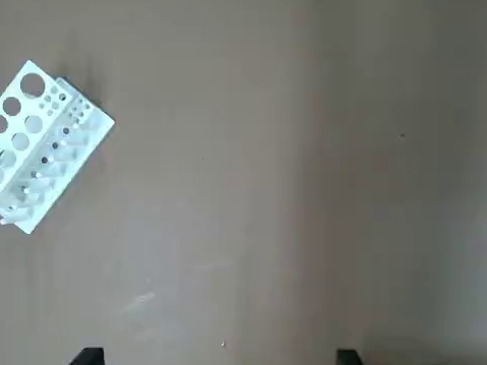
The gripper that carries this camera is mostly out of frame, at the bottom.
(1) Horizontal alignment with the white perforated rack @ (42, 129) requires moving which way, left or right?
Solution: left
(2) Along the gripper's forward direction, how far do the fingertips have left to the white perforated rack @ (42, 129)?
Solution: 34.9 cm
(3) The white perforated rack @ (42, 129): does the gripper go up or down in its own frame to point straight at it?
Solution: up
